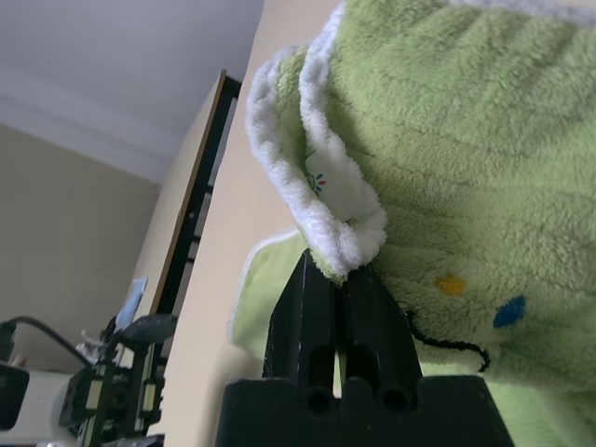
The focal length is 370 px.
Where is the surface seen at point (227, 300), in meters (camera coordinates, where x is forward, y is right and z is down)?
(0.491, -0.089, 0.099)

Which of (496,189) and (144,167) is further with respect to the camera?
(144,167)

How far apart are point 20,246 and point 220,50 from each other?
1.344m

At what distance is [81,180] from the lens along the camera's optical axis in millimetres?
2025

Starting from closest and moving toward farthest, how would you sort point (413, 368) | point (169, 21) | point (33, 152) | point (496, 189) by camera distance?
point (413, 368), point (496, 189), point (169, 21), point (33, 152)

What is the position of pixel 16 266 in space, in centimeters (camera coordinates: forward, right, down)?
(174.1, -133.2, 19.2)

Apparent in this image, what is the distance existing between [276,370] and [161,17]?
1646 millimetres

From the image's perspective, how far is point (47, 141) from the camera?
2.003m

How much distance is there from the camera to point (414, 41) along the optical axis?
129 mm

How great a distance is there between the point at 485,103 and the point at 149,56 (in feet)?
5.664

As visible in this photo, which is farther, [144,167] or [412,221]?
[144,167]

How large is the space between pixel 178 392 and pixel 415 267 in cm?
53.0

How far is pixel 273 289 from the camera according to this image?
363mm

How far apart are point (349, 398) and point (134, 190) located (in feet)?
7.634

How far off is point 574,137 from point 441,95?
0.148 feet

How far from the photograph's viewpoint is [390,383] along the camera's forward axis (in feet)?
0.235

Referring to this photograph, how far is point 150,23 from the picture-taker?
1428mm

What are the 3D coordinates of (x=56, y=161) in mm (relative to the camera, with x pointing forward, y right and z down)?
(1986, -1301, -356)

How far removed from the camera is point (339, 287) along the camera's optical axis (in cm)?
10.2

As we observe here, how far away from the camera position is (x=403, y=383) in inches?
2.84

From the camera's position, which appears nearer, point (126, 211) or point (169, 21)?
point (169, 21)

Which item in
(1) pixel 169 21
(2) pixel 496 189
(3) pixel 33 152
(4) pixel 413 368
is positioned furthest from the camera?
(3) pixel 33 152

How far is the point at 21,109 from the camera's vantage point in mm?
1852
